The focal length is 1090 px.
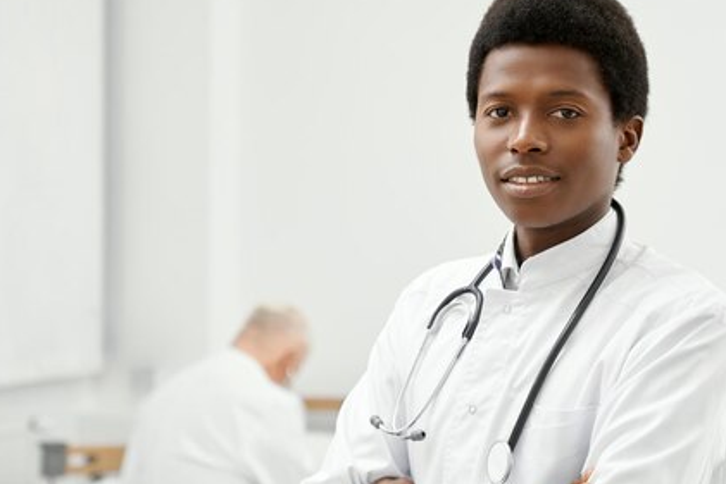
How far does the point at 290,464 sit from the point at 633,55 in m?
1.49

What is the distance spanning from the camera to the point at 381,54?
253cm

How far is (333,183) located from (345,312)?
1.08 feet

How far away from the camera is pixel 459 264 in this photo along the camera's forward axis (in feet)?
3.86

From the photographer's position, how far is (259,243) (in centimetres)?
303

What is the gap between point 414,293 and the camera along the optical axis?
1.18 meters

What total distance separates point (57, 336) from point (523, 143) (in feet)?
8.13

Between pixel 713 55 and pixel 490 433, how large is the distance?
3.85ft

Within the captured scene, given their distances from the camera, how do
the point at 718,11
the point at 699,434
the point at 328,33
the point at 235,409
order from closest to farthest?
the point at 699,434
the point at 718,11
the point at 235,409
the point at 328,33

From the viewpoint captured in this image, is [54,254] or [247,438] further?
[54,254]

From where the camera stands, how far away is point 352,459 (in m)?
1.09

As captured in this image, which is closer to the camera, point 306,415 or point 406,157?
point 406,157

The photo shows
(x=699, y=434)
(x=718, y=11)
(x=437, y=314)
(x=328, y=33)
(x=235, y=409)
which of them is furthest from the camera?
(x=328, y=33)

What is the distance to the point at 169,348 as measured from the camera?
3239 millimetres

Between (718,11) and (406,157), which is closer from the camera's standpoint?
(718,11)

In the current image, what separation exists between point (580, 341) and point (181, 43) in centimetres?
240

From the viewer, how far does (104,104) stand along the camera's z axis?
10.9ft

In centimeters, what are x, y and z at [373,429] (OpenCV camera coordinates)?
(1, 19, 110)

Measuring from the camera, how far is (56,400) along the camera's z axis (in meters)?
3.25

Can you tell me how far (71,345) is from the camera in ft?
10.5

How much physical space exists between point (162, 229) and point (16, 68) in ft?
2.02

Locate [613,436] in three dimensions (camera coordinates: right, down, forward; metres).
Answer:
(0.20, 0.16, 0.88)

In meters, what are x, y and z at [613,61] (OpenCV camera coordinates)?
(0.22, -0.16, 0.98)
